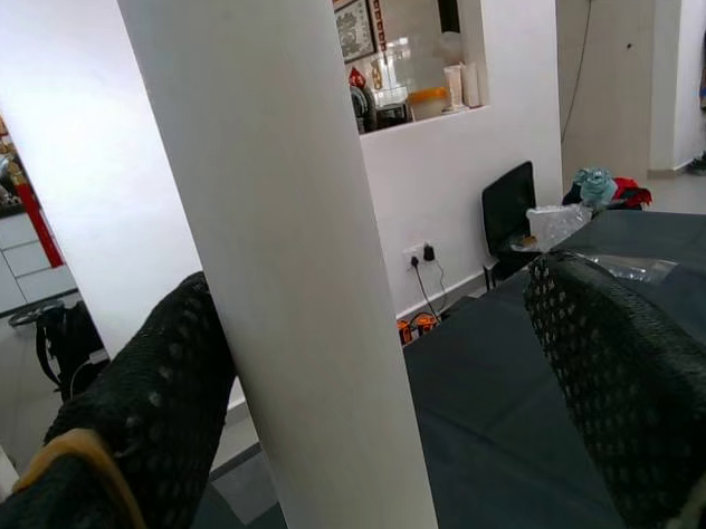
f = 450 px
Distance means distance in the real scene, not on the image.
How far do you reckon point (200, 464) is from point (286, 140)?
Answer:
52 mm
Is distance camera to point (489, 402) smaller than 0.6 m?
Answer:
yes
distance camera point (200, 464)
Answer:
71 mm
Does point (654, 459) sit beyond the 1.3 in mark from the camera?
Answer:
yes
